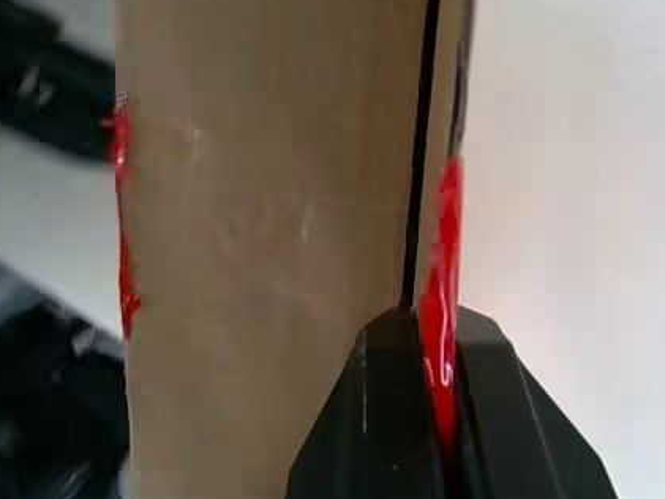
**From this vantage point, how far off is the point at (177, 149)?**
about 11.4cm

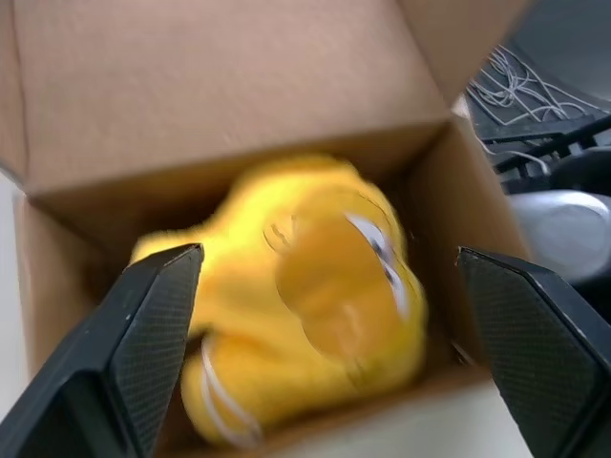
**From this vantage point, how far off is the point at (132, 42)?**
about 15.0cm

